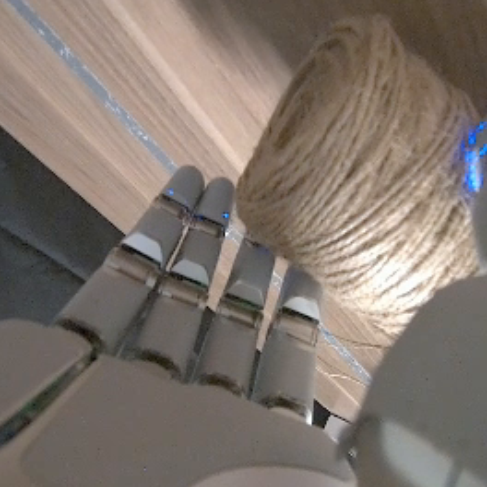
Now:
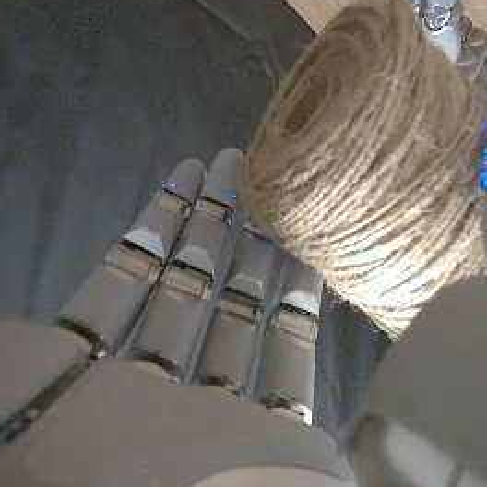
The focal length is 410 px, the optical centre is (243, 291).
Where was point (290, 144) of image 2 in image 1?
moved
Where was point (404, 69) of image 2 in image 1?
moved
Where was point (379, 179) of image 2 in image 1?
moved
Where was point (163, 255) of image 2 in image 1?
on the gripper
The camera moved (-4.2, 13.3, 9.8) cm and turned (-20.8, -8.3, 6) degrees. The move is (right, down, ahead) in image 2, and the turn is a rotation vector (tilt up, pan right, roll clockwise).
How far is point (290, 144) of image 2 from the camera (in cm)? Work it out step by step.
Match in image 1: it moved, so can't triangulate
Estimated depth ~ 10.8 cm
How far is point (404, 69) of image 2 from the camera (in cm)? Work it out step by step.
Match in image 1: it moved, so can't triangulate
Estimated depth ~ 9.7 cm
